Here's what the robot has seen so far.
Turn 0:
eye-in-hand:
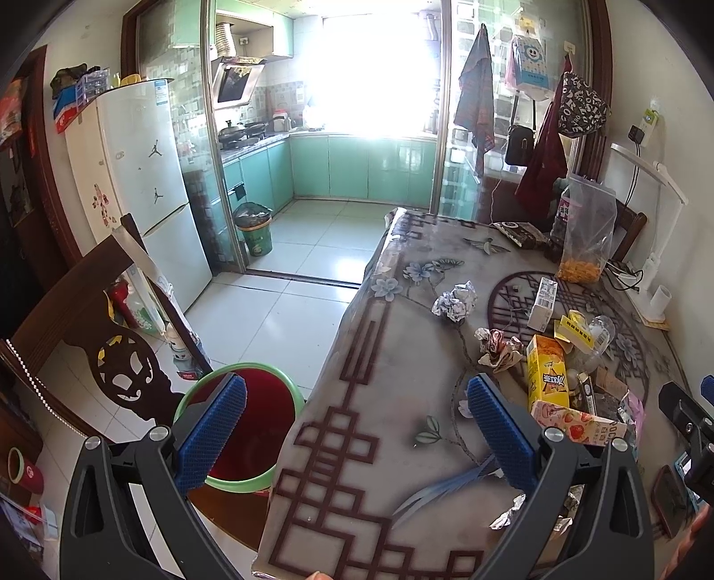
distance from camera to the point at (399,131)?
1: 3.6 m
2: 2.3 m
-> 2
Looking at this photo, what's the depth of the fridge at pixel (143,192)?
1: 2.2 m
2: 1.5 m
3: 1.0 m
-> 3
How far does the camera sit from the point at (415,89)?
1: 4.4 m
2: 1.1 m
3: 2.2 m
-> 3
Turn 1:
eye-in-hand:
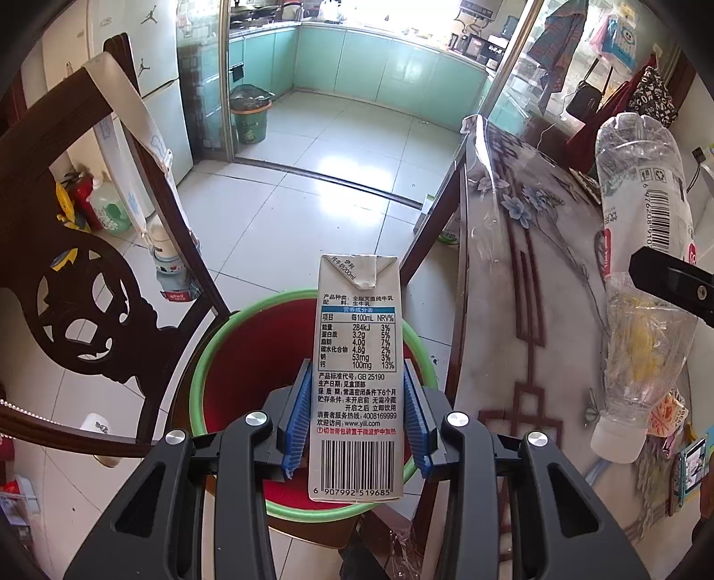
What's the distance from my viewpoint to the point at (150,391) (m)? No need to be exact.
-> 0.3 m.
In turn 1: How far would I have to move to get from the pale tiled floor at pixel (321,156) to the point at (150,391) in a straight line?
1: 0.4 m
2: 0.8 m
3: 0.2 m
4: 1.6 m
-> 4
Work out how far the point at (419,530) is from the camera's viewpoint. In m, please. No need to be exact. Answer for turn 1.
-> 0.2 m.
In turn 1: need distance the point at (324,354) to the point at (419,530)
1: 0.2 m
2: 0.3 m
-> 1
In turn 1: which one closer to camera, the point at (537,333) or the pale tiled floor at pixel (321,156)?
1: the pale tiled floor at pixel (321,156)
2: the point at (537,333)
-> 2
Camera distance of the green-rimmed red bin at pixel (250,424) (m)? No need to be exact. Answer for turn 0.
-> 0.6 m.
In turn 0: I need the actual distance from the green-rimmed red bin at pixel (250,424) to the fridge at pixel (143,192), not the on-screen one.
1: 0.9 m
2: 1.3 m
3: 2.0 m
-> 2
